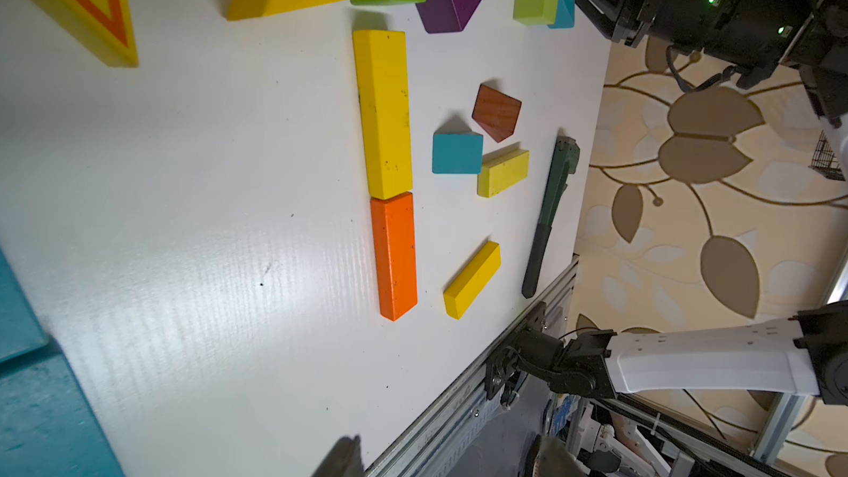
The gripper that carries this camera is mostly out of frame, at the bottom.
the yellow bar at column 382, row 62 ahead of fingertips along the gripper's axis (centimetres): 17
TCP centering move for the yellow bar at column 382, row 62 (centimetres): left by 4, up by 9
